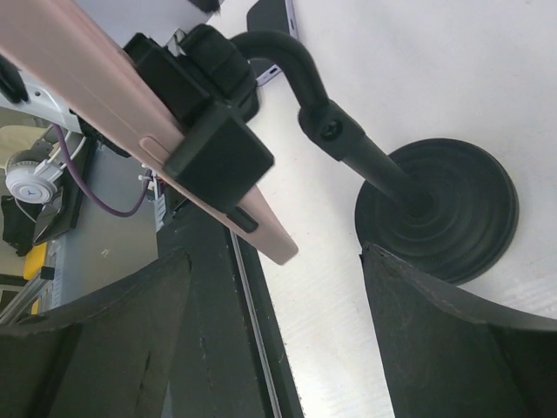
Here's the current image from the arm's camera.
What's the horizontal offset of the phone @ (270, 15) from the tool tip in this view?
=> Around 1 centimetre to the left.
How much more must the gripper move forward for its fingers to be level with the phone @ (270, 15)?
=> Looks like 41 centimetres.
